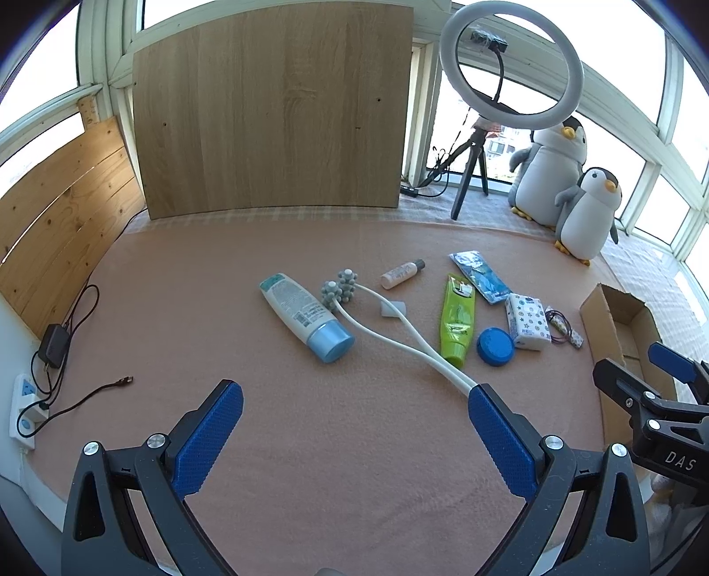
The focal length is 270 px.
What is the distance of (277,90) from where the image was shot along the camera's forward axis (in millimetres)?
346

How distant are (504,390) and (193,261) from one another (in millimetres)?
480

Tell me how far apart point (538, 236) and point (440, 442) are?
49.4cm

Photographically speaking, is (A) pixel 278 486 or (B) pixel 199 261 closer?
(A) pixel 278 486

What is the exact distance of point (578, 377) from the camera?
0.274 m

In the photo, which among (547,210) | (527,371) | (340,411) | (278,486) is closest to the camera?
(278,486)

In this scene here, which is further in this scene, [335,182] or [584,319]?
[335,182]

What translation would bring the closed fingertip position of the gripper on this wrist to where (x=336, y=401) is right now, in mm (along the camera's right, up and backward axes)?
(-19, -64, -130)

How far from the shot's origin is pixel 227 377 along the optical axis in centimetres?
26.7

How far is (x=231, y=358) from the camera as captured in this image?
11.12 inches

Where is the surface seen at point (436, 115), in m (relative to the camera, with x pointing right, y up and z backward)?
(0.178, 0.411, -0.478)

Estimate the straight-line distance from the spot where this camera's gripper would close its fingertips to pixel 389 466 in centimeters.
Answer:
14.9

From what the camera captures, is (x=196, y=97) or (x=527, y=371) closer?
(x=527, y=371)

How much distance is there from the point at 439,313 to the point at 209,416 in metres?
0.305

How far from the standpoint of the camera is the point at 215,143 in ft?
1.294

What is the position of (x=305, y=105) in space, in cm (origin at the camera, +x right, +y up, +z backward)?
(-8.6, 33.6, -36.9)

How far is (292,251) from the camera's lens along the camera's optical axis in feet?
1.327

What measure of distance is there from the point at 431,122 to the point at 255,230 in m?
0.415

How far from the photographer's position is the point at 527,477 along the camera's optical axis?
2.18 inches

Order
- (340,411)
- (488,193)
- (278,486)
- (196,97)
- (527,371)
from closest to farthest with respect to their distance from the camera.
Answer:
(278,486)
(340,411)
(527,371)
(196,97)
(488,193)

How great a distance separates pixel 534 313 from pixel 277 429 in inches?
13.43

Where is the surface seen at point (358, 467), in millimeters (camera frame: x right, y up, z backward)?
(3, -150, -217)

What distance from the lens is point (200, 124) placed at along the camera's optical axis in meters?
0.365

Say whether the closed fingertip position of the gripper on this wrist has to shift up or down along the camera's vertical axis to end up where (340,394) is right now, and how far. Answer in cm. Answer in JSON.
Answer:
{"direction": "down", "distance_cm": 5.8}

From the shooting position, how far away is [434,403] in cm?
26.0

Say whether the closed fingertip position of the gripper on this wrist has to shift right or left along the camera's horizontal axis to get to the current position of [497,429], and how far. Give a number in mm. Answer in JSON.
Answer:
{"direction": "right", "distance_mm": 49}

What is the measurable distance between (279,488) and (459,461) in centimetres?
17.1
